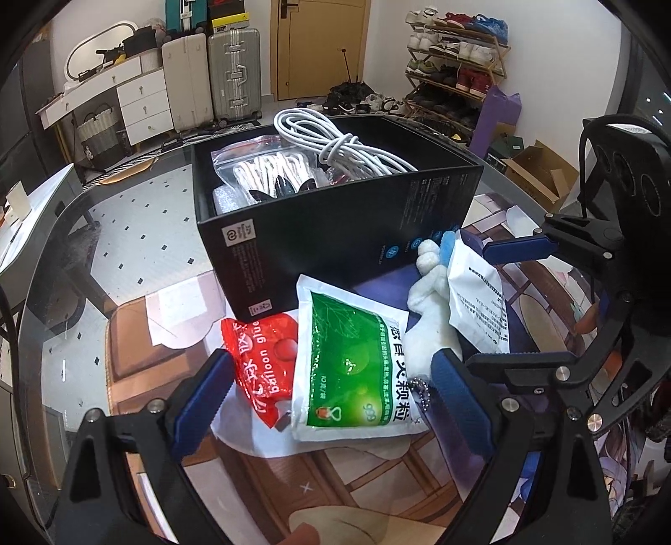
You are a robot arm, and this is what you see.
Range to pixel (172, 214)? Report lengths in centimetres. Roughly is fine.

About 85 centimetres.

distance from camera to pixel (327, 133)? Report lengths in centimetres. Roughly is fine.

Its depth is about 17 centimetres.

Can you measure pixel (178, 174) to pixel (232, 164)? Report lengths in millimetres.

Somewhere around 1206 millimetres.

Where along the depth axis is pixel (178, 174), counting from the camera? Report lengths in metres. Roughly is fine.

1.04 metres, roughly.

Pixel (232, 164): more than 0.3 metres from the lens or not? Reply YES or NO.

NO

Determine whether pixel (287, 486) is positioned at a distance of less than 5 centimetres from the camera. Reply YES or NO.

NO

